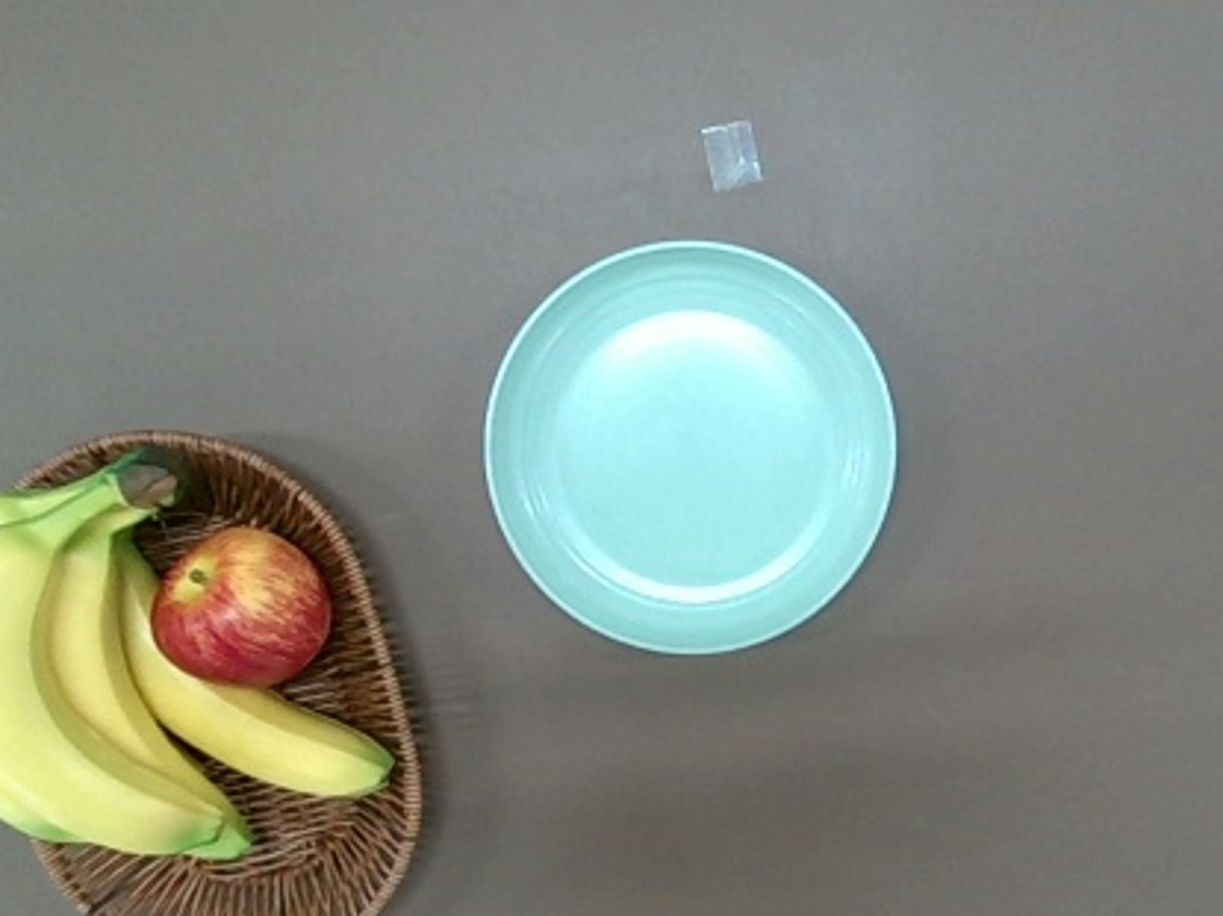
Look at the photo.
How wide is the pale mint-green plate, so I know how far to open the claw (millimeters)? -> Roughly 199 millimetres
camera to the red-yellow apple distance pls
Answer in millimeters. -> Roughly 519 millimetres
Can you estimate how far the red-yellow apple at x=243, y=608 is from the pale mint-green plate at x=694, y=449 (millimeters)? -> Roughly 224 millimetres
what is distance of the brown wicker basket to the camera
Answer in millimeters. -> Roughly 601 millimetres
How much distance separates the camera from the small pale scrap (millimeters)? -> Roughly 551 millimetres
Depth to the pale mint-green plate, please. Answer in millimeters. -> Roughly 567 millimetres
